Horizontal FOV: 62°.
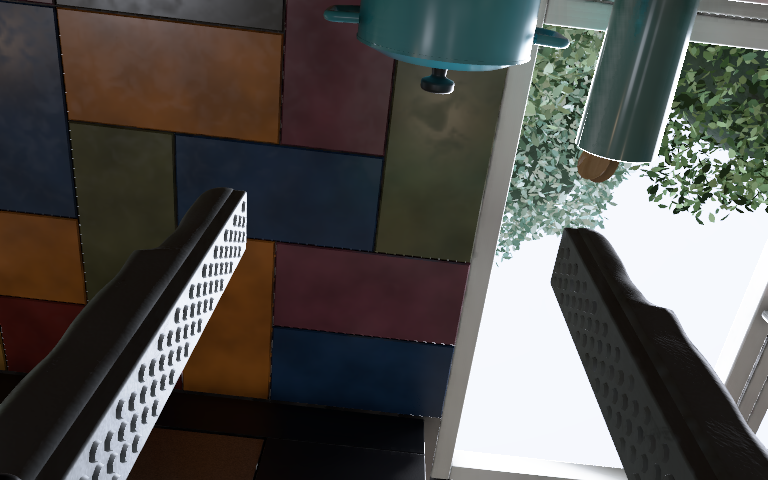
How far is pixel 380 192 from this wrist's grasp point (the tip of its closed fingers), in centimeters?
74.3

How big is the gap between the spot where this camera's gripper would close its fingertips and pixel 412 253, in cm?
77.1

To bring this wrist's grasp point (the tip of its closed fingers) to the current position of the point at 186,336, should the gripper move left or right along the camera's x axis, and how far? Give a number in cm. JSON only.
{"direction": "left", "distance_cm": 4.2}

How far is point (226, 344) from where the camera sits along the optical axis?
1019 millimetres

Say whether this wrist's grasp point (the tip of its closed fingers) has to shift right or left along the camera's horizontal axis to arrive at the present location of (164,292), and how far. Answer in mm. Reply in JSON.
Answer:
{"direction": "left", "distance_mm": 45}

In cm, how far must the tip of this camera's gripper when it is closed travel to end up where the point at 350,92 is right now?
70.0

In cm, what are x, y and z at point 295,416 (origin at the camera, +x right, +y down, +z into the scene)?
(-14.3, 28.5, 103.8)

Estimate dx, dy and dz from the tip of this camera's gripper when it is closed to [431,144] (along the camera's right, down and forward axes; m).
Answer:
(0.059, -0.128, 0.698)

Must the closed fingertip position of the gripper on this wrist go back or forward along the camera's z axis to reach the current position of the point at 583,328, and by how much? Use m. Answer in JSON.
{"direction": "back", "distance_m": 0.027}

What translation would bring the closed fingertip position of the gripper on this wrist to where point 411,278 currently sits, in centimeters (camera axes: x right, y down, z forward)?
(3.6, 5.8, 78.8)

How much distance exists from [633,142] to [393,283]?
390 millimetres

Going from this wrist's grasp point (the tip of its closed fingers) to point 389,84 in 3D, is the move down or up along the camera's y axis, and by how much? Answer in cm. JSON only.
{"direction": "up", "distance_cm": 20.1}

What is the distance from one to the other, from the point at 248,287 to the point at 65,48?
0.405 meters

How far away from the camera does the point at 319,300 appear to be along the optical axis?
0.978 metres

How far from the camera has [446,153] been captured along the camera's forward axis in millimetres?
871

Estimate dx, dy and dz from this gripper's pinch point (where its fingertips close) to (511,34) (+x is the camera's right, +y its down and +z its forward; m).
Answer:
(0.107, -0.180, 0.398)

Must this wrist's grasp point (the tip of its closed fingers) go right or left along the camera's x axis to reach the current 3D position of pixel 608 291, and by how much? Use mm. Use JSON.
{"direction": "right", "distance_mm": 42}

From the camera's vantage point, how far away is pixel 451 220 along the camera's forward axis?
91.3 cm

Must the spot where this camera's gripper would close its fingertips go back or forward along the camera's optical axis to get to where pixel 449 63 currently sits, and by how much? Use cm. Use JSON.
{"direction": "forward", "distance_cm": 39.4}

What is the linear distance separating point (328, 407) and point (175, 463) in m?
0.260
